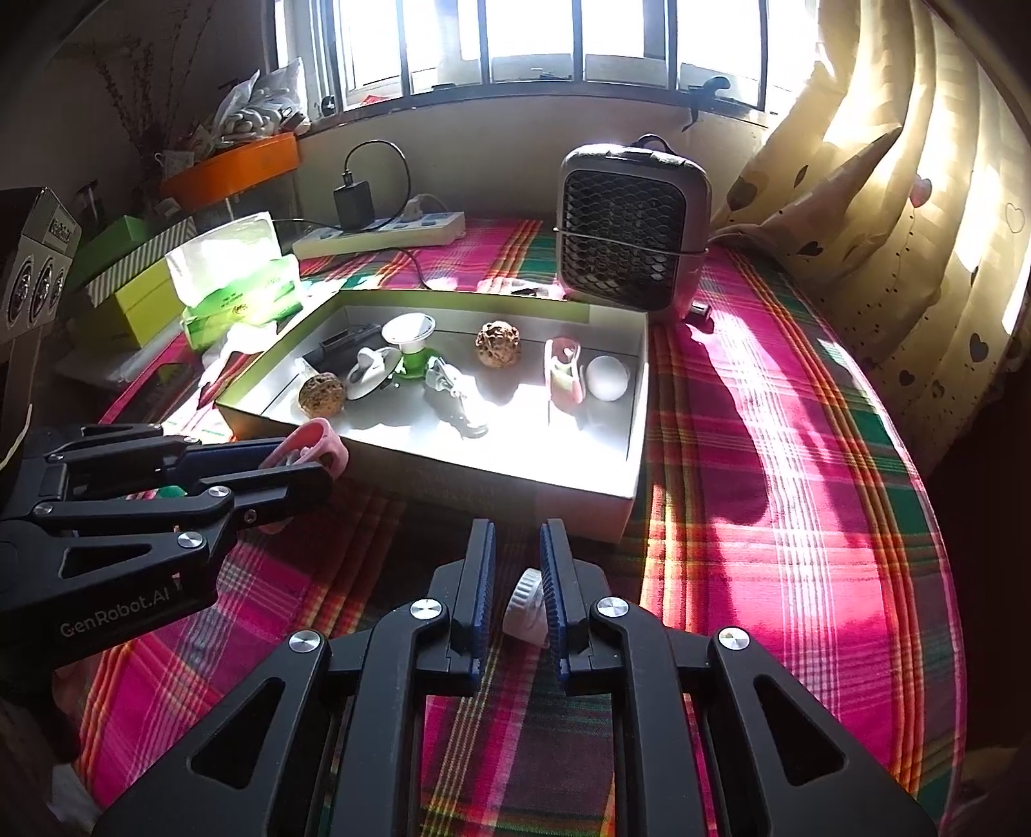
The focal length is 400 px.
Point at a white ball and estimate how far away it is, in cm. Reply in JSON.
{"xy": [606, 376], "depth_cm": 21.5}
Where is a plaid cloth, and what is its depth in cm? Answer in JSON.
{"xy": [781, 512], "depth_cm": 16.6}
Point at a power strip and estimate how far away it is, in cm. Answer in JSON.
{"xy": [438, 228], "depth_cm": 43.0}
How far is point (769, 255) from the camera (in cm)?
41.4
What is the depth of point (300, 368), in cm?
24.1
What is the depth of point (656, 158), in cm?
20.7
